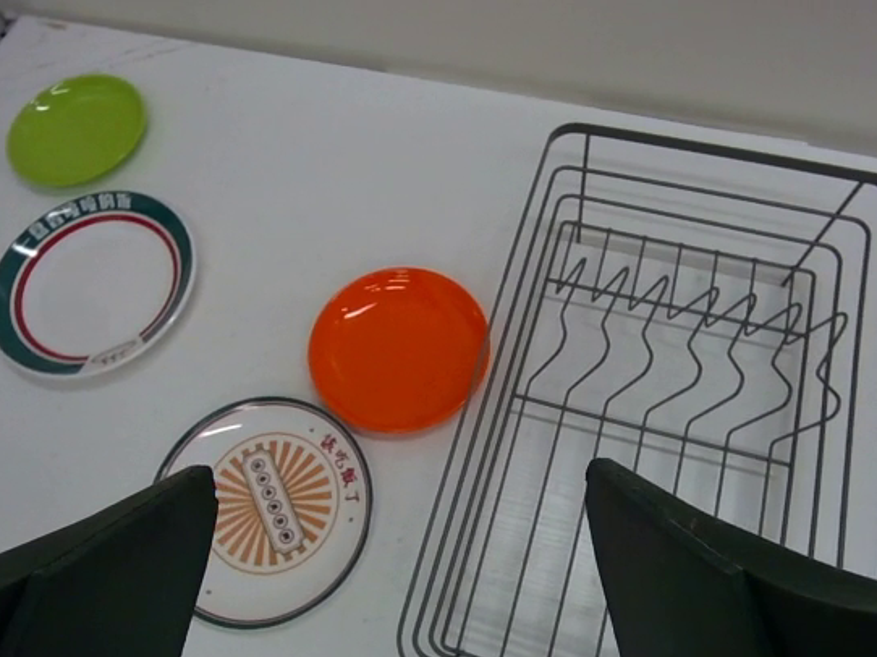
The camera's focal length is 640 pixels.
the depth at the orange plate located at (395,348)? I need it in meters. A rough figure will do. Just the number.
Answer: 0.54
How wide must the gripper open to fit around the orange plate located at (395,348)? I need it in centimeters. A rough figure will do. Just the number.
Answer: 14
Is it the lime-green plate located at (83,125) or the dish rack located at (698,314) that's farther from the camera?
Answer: lime-green plate
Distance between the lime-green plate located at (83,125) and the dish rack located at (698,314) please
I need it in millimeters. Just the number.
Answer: 651
